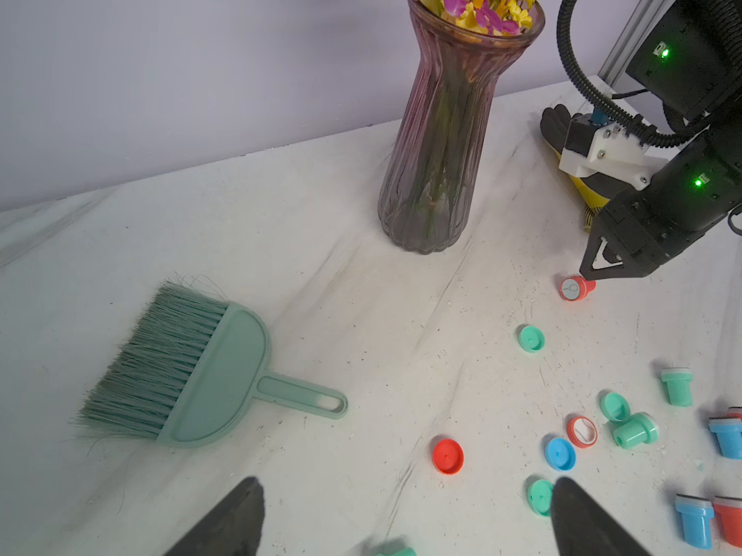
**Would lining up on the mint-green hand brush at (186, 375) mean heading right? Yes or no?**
No.

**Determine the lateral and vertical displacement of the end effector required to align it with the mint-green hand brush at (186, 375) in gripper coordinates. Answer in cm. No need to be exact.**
19 centimeters to the left and 9 centimeters down.

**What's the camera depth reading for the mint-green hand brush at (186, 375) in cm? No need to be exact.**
29 centimeters.

